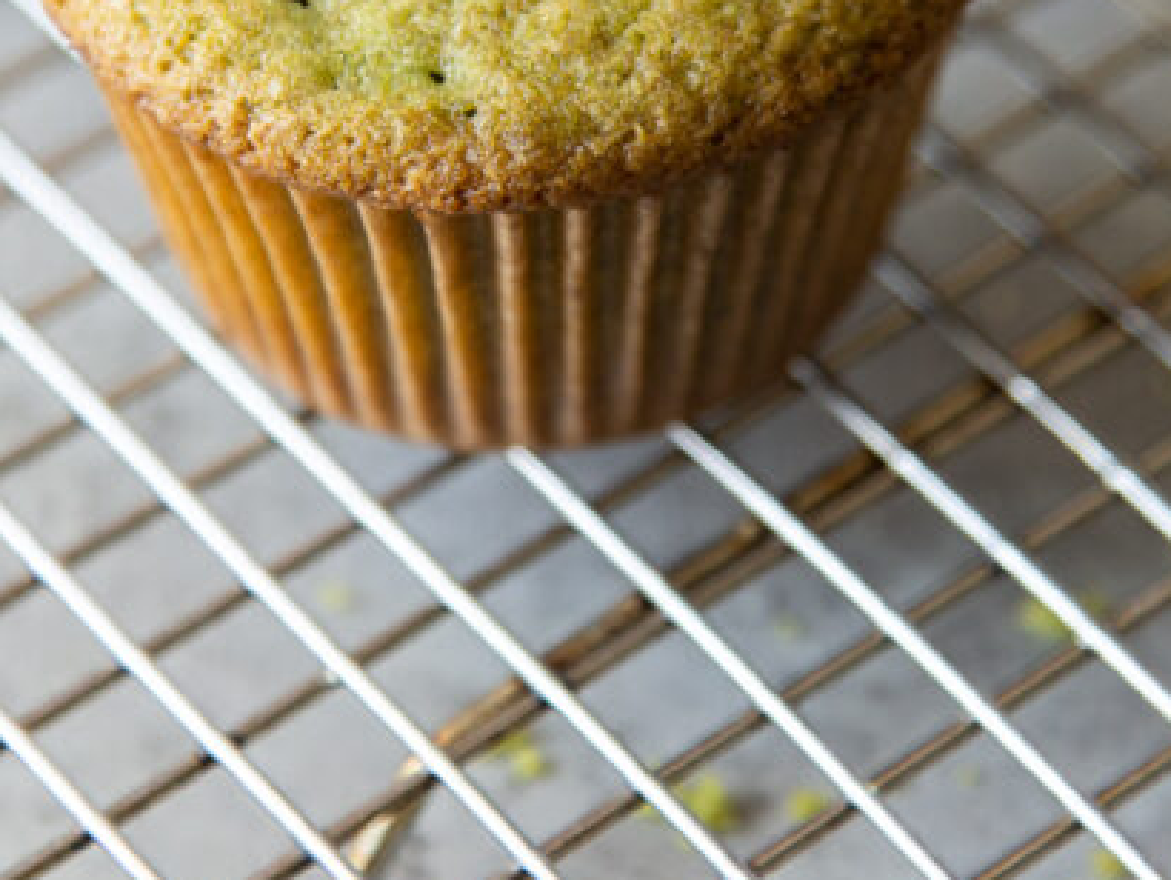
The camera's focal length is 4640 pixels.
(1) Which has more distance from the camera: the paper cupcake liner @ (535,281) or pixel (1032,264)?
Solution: Pixel (1032,264)
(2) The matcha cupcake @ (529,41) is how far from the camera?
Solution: 0.301 m
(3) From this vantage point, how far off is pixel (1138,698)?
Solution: 0.334 m
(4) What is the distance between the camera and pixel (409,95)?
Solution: 0.300 m
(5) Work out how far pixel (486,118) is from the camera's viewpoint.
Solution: 0.299 m
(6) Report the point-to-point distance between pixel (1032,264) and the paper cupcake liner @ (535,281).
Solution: 0.062 m
